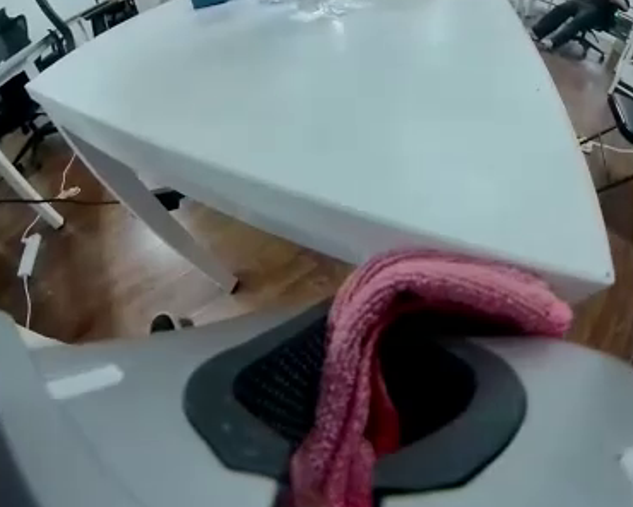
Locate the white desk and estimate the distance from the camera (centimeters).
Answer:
(377, 127), 10.4 centimeters

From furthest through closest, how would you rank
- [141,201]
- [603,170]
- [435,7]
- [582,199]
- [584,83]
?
[584,83]
[603,170]
[141,201]
[435,7]
[582,199]

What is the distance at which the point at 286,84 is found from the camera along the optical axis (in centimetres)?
12.1

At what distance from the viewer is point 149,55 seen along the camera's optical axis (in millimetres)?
164

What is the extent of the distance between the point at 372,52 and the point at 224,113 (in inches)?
3.76

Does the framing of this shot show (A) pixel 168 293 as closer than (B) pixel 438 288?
No

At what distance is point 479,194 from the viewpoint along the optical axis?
0.291 feet

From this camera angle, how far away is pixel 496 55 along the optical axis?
0.107 meters

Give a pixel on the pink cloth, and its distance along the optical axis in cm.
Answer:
(401, 298), 8.9 cm

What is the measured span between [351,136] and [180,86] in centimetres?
12.0

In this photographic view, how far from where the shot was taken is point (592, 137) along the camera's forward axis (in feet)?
2.602

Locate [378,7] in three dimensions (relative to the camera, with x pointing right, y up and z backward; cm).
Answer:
(5.0, 21.8, -15.9)

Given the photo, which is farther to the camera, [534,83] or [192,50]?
[192,50]

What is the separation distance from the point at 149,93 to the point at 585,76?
3.015 m

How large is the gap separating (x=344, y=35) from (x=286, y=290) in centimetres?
78.3

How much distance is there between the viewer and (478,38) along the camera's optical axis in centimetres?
11.8

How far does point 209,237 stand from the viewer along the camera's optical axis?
986 millimetres

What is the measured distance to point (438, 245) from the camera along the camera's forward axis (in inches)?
3.52

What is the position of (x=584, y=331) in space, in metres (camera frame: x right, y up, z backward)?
(0.853, -0.339, -0.622)
